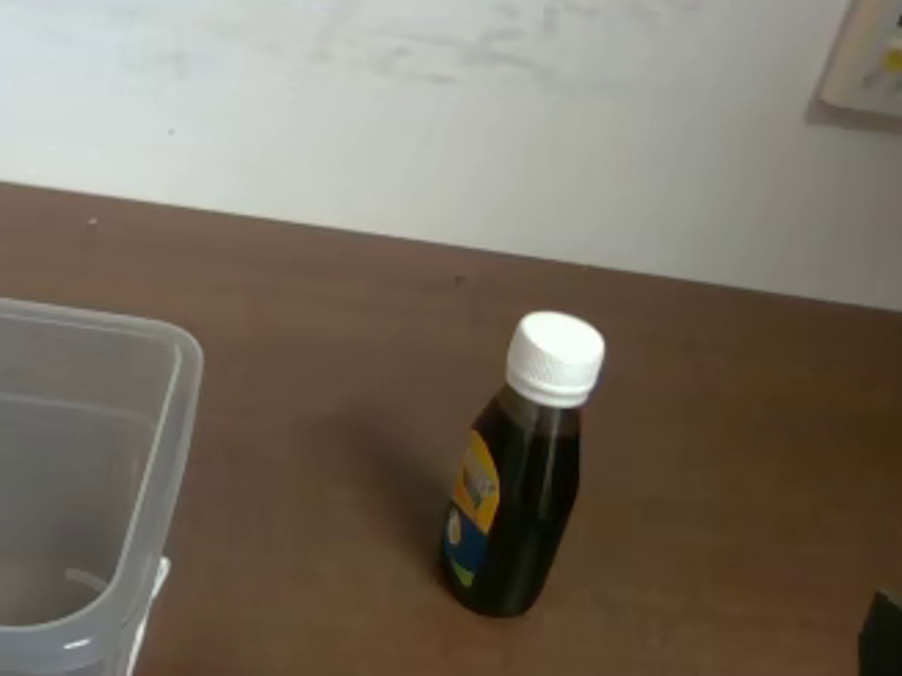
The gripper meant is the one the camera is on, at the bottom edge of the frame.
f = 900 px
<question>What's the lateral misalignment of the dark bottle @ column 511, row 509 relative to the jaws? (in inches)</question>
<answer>Right by 2.1 in.</answer>
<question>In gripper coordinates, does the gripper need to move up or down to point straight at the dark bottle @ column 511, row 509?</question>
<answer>Down.</answer>
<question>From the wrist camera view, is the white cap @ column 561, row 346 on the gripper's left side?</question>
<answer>No.</answer>
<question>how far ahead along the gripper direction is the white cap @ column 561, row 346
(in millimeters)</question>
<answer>194 mm.</answer>
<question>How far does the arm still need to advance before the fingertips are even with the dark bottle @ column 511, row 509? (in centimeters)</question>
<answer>18.7 cm.</answer>
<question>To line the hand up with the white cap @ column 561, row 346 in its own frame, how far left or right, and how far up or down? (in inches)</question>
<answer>Right by 2.6 in / down by 2.2 in.</answer>
